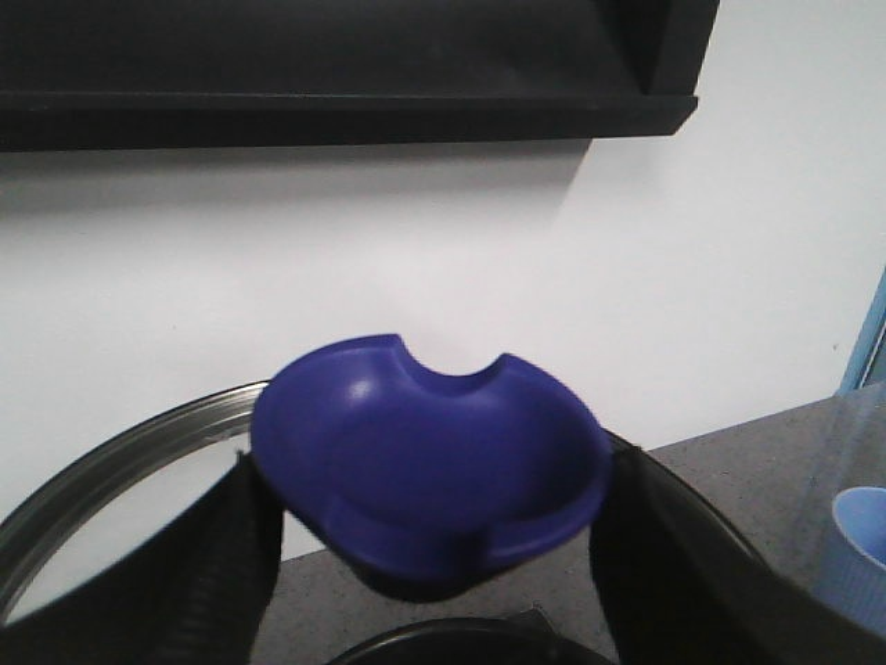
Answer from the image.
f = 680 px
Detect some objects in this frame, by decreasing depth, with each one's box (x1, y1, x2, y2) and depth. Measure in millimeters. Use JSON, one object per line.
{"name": "light blue cup", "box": [813, 486, 886, 637], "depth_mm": 397}
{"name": "black shelf", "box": [0, 0, 717, 151], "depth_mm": 247}

